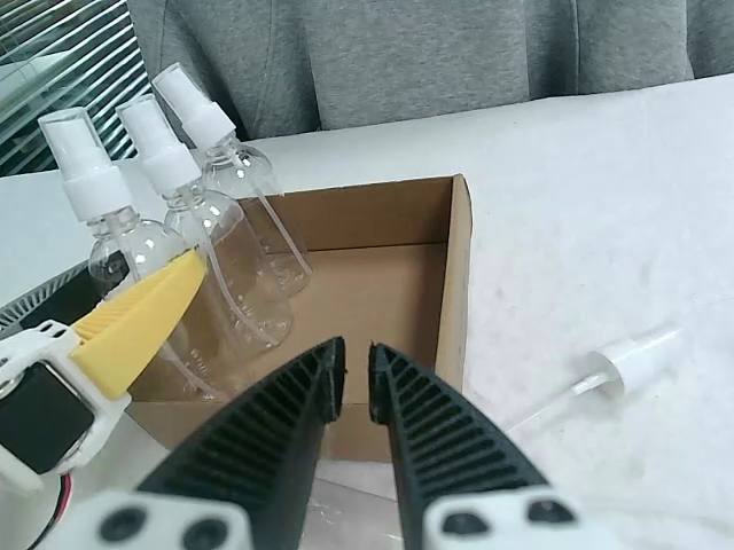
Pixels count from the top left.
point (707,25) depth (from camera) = 43.2 cm.
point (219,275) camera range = 27.5 cm.
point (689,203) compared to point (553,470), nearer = Point (553,470).
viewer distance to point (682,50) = 43.3 cm.
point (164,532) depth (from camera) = 7.2 cm.
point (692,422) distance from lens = 23.7 cm.
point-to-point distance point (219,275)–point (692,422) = 24.0 cm.
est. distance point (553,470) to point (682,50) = 38.4 cm.
